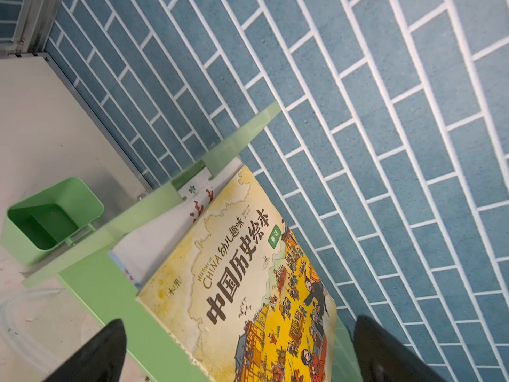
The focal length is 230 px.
Between the yellow history picture book located at (257, 290) and the white book located at (160, 240), which sits farther from the robot's fingertips? Answer: The yellow history picture book
Left or right: which way does the white book located at (160, 240) travel to reach the small green cup located at (52, 217) in this shot? Answer: Left
To reach where the small green cup located at (52, 217) sits, must the yellow history picture book located at (257, 290) move closer to the camera or farther from the camera? Answer: Farther
